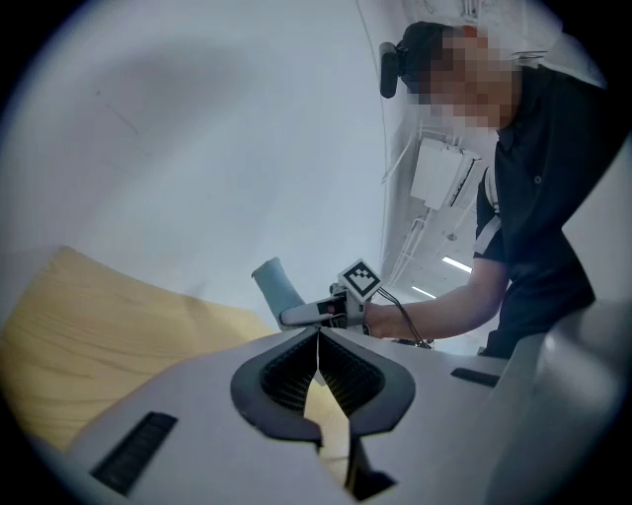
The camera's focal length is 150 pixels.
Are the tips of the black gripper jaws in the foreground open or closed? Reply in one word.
Closed

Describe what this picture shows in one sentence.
A fisheye view past a gripper's black jaws shows a person in dark clothing and a cap holding a device with a square black-and-white marker near a blue-grey object, with yellow fabric-like material to the left and a pale wall behind.

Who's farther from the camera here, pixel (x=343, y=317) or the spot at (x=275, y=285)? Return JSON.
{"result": "spot at (x=275, y=285)"}

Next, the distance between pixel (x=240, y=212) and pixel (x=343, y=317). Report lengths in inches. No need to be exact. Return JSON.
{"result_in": 14}

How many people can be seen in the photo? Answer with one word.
One

